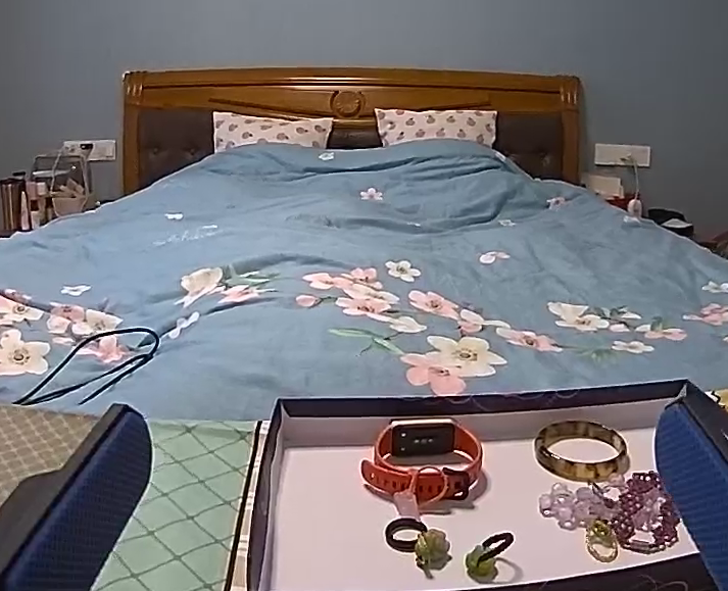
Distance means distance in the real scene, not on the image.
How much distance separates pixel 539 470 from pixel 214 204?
1454 millimetres

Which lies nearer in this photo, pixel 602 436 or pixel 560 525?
pixel 560 525

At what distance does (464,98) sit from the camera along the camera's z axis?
7.495ft

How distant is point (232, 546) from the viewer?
1.014 feet

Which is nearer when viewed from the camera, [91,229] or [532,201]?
[91,229]

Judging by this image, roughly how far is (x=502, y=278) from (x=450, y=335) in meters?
0.43

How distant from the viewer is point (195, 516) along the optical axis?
1.085ft

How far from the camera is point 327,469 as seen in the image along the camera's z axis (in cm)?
38.6

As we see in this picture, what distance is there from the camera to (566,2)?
2.25 m

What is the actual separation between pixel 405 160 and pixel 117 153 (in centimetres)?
123.5

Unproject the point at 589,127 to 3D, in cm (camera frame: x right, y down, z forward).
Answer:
(92.5, -68.1, 239.8)

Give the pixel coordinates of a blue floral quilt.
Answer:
(354, 246)

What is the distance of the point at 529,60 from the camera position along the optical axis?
232.6cm

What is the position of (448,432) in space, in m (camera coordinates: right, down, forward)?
(0.053, 0.088, 0.395)

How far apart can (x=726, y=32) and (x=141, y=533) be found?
9.446ft

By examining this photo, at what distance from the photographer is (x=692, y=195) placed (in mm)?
2472

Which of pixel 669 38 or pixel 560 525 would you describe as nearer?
pixel 560 525

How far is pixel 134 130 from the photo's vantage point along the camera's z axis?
2334 mm
